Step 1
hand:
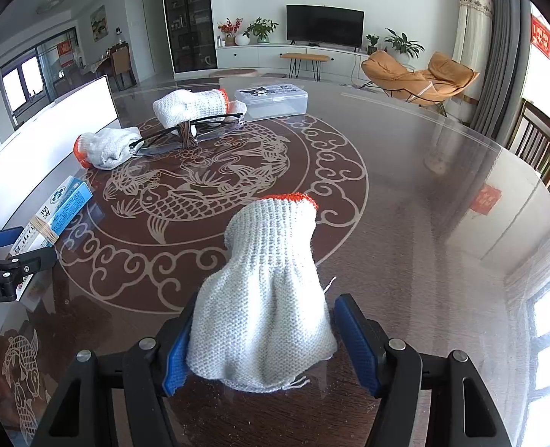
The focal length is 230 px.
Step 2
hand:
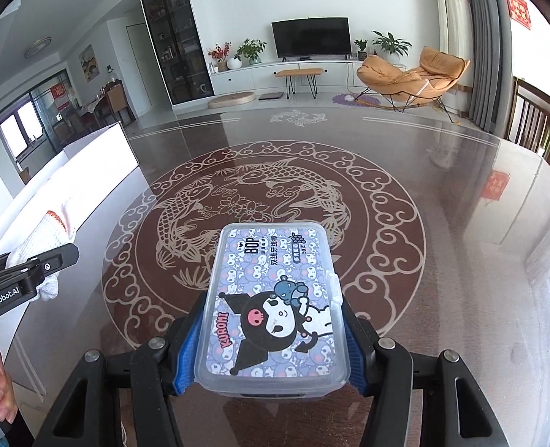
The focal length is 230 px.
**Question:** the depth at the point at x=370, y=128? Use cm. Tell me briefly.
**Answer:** About 31.7 centimetres from the camera.

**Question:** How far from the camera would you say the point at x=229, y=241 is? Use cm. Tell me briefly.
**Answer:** It's 12.3 centimetres away.

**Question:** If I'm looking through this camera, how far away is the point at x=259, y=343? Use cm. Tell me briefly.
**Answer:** About 8.1 centimetres from the camera.

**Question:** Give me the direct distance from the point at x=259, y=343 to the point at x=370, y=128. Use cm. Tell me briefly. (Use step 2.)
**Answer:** About 34.0 centimetres apart.

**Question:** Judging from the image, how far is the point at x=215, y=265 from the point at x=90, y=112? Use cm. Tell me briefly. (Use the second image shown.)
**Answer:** roughly 466.0 centimetres

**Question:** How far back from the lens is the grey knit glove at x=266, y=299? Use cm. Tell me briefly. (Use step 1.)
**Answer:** It's about 9.2 centimetres away.

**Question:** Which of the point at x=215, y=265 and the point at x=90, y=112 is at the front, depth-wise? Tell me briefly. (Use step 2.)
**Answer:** Closer: the point at x=215, y=265

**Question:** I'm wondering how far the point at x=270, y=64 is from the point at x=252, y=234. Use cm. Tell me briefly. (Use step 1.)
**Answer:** 299.6 centimetres

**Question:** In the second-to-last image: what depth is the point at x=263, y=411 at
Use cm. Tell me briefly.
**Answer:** 8.6 centimetres, roughly.

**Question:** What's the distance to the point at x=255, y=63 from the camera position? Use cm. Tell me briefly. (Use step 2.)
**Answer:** 246.1 centimetres from the camera.

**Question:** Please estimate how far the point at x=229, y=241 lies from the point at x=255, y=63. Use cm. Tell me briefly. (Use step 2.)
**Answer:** It comes to 311.4 centimetres.

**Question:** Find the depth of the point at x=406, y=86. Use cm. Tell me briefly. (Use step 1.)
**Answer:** Its depth is about 118.6 centimetres.

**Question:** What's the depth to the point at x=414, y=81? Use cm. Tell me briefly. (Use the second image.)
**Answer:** 113.2 centimetres from the camera.

